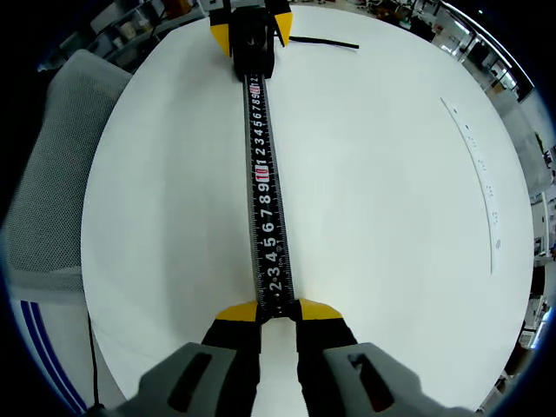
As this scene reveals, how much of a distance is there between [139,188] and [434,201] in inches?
11.84

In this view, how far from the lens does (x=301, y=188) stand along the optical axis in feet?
0.465

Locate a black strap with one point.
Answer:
[324,42]

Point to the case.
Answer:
(251, 35)

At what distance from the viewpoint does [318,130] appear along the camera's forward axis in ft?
0.500

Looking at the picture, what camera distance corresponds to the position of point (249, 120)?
13.7 centimetres

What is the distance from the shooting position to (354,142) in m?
0.150

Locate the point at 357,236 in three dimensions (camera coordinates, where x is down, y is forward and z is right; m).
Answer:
(0.017, 0.134, 0.061)

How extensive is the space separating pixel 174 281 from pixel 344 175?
0.552ft

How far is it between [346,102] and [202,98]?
159 mm

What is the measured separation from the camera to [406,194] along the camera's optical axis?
0.458 ft

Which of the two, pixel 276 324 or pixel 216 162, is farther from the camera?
pixel 216 162

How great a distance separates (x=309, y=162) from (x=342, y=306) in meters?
0.118

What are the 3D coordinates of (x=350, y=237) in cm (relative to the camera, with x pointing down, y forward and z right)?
(1.7, 13.4, 5.5)

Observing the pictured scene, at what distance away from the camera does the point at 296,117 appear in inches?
6.12

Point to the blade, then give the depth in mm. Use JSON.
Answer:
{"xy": [264, 191], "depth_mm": 124}

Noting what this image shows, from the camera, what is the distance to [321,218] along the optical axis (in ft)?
0.449

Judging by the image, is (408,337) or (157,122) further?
(157,122)

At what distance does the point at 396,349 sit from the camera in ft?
0.365
